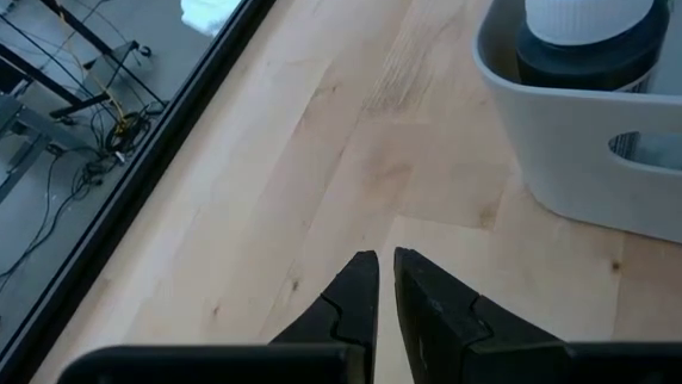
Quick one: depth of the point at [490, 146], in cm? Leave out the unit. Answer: 18.6
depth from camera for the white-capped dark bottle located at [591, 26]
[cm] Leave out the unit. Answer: 9.0
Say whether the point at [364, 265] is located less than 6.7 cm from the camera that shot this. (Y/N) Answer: N.
